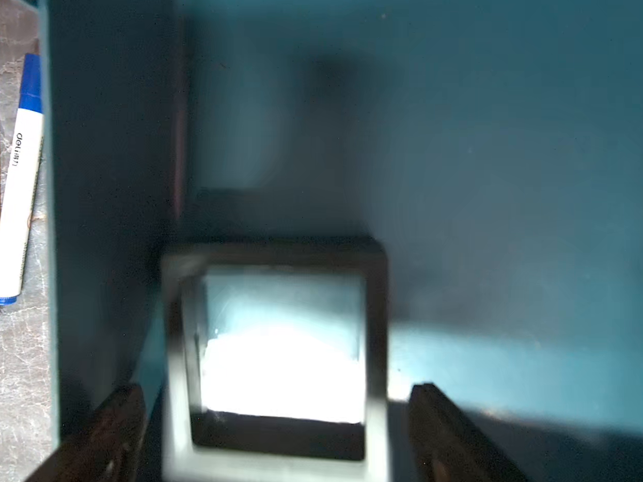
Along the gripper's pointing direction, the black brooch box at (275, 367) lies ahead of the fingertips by three centimetres.
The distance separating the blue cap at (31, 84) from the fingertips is twenty-two centimetres.
